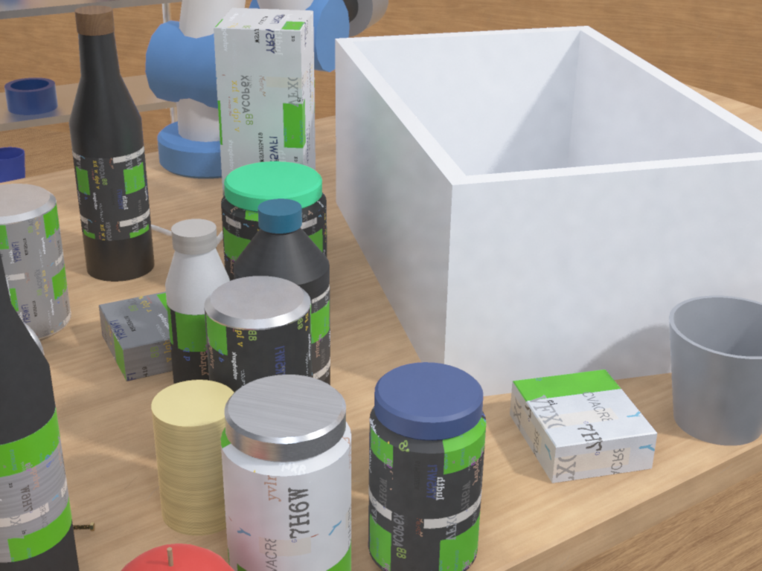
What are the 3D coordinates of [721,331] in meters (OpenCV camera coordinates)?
(0.246, 0.034, 0.797)

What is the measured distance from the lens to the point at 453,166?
758 mm

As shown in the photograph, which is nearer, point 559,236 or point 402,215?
point 559,236

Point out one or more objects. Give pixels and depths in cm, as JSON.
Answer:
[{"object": "bottle", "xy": [109, 157], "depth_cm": 91.7}, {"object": "jar", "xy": [287, 476], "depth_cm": 55.6}]

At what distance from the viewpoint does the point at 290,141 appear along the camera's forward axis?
95.2 cm

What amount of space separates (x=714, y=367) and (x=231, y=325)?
1.040 ft

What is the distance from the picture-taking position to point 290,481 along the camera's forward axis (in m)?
0.557

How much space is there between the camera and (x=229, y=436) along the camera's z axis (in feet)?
1.862

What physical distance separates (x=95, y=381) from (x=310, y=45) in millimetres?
350

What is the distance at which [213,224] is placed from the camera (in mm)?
750

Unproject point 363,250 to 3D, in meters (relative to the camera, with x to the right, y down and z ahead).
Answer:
(-0.016, -0.032, 1.025)

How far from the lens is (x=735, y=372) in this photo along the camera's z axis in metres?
0.723

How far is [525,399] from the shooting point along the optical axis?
75.6 cm

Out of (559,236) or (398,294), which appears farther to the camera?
(398,294)

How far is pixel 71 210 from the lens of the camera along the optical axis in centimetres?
110.8

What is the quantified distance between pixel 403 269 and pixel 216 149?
373 millimetres

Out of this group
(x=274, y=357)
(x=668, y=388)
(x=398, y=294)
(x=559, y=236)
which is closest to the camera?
(x=274, y=357)

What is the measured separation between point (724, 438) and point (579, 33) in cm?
49.5
